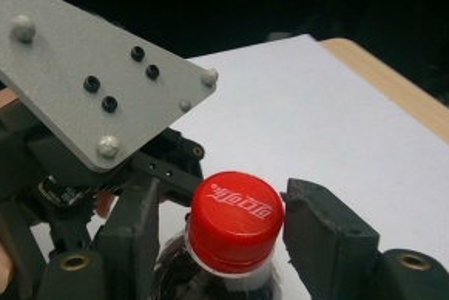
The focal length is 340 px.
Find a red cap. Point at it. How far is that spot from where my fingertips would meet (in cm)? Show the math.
Where the fingertips would meet: pixel (218, 204), depth ≈ 11.2 cm
Red cap: pixel (235, 221), depth ≈ 10.9 cm
Ahead = object depth − fingertip depth = 10.9 − 11.2 = -0.3 cm
Right of the fingertips ≈ 0.5 cm
Down from the fingertips ≈ 0.5 cm
Straight-line distance = √(ahead² + right² + down²) = √((-0.3)² + 0.5² + 0.5²) = 0.8 cm
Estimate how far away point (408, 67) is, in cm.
150.1
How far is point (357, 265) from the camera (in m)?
0.072
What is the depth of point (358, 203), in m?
0.354
